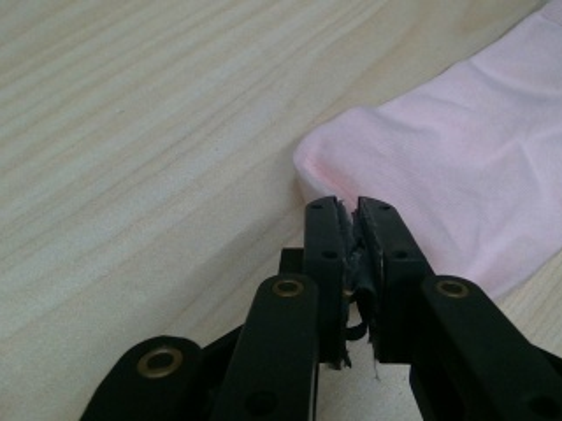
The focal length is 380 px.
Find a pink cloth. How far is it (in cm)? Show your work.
Position in the image: (517, 146)
Opposite edges: (452, 66), (556, 251)
Span in pixels = √((556 - 452)² + (251 - 66)²) = 212 px
Physical span ≈ 8.1 cm
Distance = focal length × physical span / span in pixels = 380 × 8.1 / 212 = 14.5 cm
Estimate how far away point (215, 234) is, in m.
0.12
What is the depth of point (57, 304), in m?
0.11
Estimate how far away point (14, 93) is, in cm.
12.3
